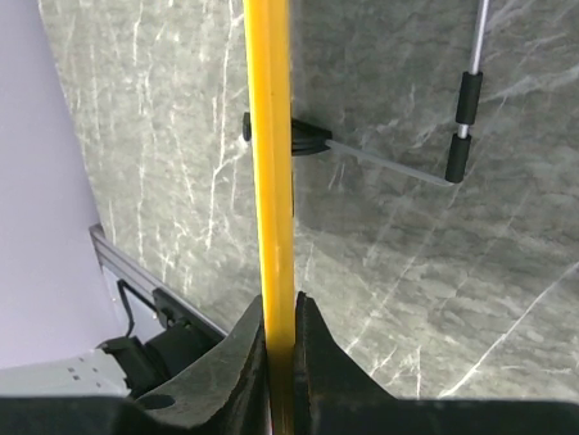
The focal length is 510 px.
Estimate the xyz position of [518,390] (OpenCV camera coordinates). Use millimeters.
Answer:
(148, 112, 316)

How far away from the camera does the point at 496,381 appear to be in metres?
0.327

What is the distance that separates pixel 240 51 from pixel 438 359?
275mm

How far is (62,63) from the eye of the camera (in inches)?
26.05

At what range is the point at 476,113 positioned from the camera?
0.268 metres

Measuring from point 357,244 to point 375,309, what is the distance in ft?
0.184

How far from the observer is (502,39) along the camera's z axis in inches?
9.61

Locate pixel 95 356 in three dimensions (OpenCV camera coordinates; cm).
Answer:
(-20.9, 15.0, 54.2)

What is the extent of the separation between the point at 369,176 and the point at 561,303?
0.465 feet

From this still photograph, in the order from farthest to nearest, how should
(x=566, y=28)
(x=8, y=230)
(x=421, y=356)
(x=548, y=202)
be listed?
(x=8, y=230)
(x=421, y=356)
(x=548, y=202)
(x=566, y=28)

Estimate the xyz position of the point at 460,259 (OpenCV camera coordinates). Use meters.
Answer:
(0.107, 0.027, 0.312)

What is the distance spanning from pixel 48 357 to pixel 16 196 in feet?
1.016

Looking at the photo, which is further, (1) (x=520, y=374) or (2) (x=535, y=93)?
(1) (x=520, y=374)

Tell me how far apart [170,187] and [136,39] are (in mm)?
158

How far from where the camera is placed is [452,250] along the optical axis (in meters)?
0.313

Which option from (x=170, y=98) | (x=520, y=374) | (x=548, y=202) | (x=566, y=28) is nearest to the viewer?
(x=566, y=28)

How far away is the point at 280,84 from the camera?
8.2 centimetres

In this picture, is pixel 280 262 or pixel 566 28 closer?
pixel 280 262

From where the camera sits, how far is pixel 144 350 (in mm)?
613

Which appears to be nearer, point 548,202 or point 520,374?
point 548,202

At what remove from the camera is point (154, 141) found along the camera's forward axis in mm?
555

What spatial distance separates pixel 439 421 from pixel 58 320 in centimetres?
94.4

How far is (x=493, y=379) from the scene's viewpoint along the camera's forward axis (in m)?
0.327
